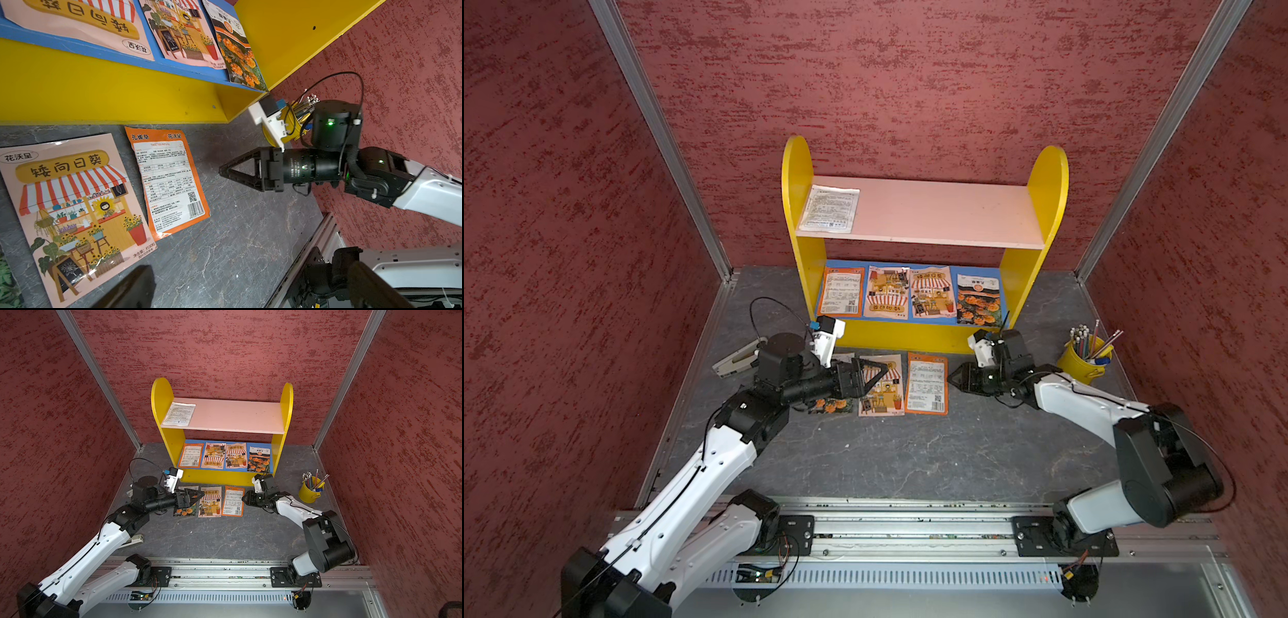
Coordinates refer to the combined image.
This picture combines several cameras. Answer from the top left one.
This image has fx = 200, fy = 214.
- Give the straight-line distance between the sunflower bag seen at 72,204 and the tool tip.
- 0.265 m.
